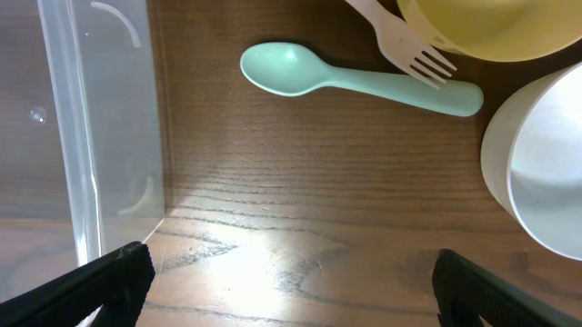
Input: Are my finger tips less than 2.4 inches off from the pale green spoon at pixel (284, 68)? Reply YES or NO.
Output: NO
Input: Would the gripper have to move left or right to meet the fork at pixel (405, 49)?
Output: right
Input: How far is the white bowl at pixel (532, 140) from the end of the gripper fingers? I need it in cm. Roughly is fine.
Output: 21
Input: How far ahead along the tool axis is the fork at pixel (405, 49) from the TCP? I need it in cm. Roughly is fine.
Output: 13
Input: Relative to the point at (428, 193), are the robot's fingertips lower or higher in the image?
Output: lower
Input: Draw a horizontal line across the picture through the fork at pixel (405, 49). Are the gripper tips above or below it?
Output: below
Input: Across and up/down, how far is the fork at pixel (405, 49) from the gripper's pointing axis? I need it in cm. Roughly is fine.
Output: right 7; up 6
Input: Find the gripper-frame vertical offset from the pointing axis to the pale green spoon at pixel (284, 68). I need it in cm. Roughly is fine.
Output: up 5
